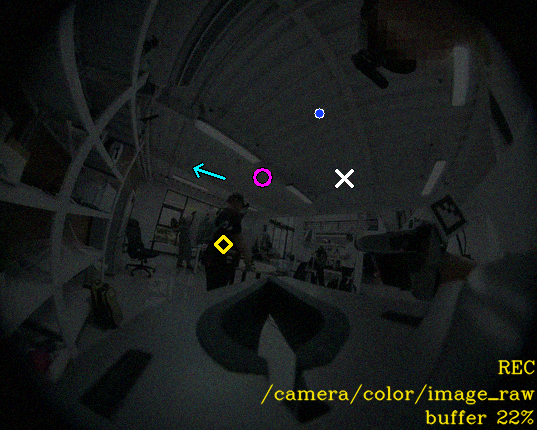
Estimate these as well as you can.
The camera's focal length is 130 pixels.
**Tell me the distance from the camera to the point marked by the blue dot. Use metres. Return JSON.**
{"value_m": 1.44}

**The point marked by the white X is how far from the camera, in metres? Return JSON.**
{"value_m": 2.75}

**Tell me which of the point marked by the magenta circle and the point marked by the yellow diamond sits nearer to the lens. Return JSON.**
{"value": "point marked by the yellow diamond"}

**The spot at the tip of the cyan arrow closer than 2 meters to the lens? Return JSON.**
{"value": false}

